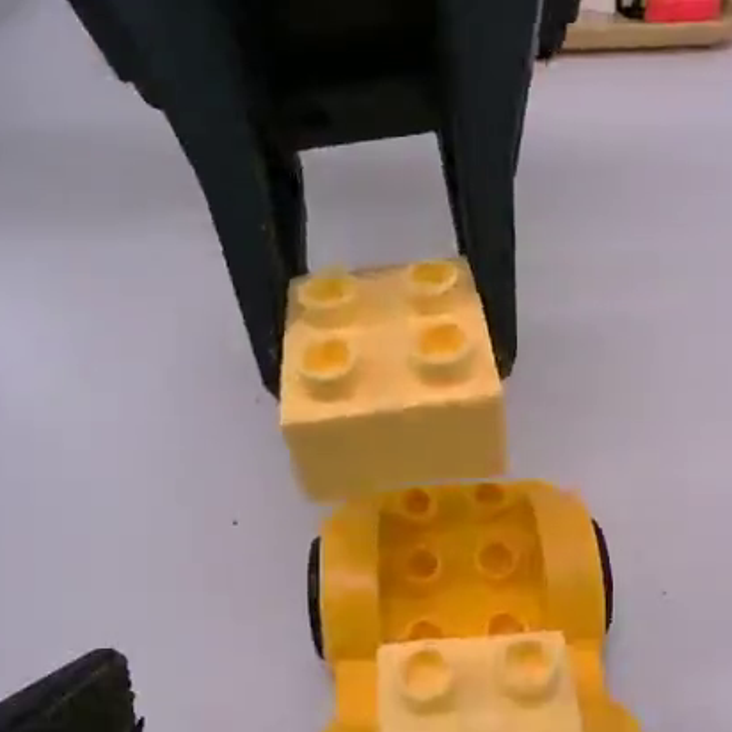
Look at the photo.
### Depth reading at the fixed block near (x=391, y=404)? Answer in a sentence.
It's about 0.098 m away.

### Estimate the camera's range to the dark wheel near (x=599, y=541). Tell me briefly.
Approximately 0.150 m.

### I'm about to grab the fixed block near (x=391, y=404). How wide is it? Answer in a sentence.
My estimate is 0.031 m.

